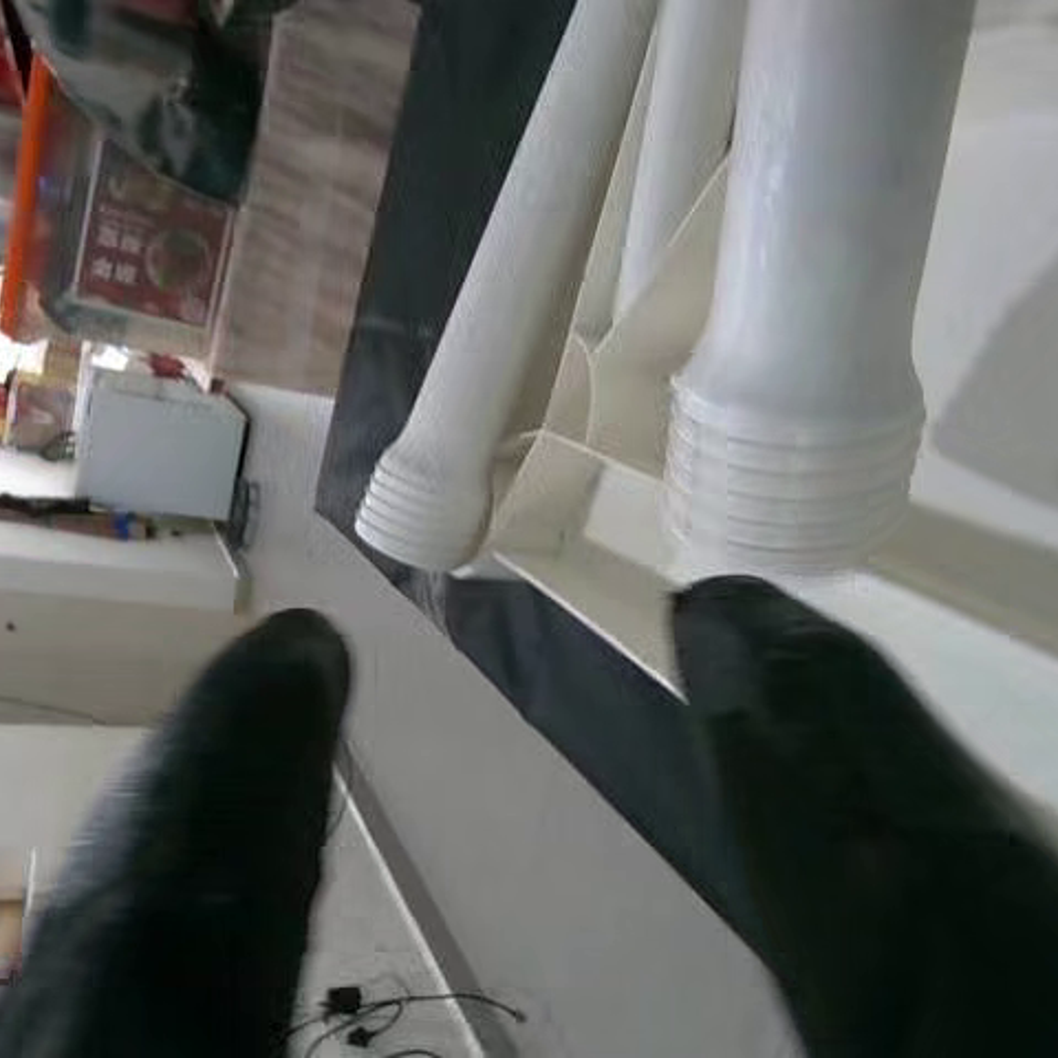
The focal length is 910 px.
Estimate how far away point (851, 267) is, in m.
0.149
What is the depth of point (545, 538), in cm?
36.8
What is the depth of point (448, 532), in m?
0.368
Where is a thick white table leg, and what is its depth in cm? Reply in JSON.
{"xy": [424, 516], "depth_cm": 36.5}
